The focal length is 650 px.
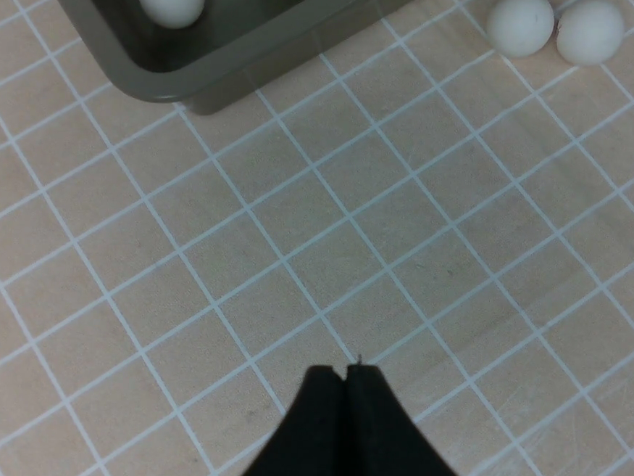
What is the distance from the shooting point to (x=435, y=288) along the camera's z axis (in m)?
0.38

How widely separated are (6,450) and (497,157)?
32.6cm

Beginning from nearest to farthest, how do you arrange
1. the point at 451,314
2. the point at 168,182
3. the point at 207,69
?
the point at 207,69 < the point at 451,314 < the point at 168,182

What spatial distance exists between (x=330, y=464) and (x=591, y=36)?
0.38m

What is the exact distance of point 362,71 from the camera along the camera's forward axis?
421mm

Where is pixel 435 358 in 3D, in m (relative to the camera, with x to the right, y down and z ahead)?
(0.067, 0.068, 0.366)

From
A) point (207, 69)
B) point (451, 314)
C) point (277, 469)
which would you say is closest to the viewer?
point (277, 469)

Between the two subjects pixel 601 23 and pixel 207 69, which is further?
pixel 601 23

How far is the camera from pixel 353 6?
334 mm

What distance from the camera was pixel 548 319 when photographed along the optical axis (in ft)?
1.22

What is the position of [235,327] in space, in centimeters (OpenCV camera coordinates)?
(-4.7, 5.1, 37.3)

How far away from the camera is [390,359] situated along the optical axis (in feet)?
1.20

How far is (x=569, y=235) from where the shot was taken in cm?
38.6

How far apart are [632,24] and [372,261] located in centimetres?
23.5

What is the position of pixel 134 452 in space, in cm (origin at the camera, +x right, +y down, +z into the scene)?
(-9.9, 11.6, 35.4)

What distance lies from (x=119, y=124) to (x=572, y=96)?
284mm

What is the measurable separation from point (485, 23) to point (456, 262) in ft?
0.54

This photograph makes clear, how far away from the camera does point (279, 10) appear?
431 millimetres

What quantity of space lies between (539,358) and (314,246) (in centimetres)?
14.3

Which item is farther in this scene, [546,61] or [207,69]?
[546,61]

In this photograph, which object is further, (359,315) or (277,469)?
(359,315)

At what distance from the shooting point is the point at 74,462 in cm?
35.3

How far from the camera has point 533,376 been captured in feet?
1.19
